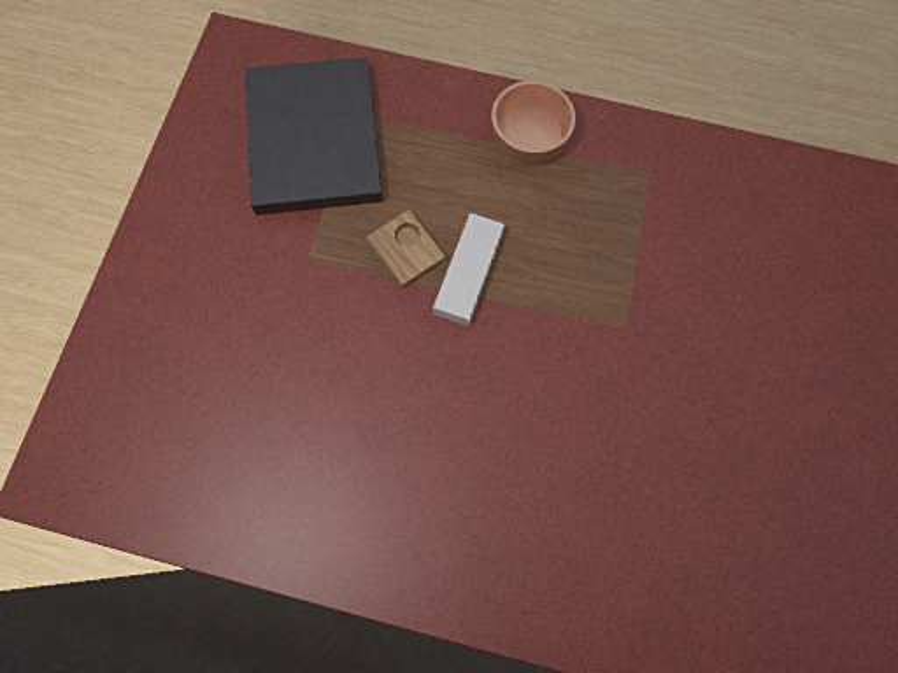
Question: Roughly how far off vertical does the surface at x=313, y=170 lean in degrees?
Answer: Around 90°

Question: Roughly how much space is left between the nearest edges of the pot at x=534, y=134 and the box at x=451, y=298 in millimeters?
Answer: Around 94 mm

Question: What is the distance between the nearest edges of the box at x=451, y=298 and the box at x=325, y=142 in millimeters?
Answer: Around 114 mm

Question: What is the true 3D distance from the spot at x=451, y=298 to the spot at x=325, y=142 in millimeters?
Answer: Around 267 mm

